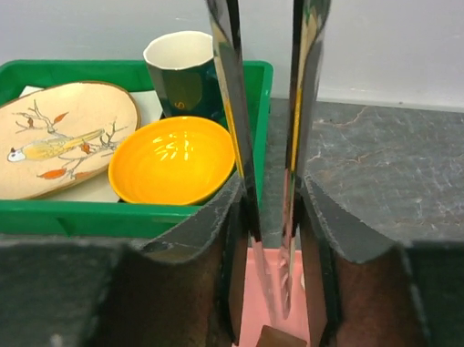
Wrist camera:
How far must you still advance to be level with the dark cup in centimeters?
25.3
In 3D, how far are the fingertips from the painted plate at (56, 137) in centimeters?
38.5
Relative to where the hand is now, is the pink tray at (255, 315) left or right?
left
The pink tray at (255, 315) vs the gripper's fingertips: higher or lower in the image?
lower
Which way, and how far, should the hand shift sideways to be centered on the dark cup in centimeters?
left by 11.4
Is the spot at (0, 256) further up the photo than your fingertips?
no
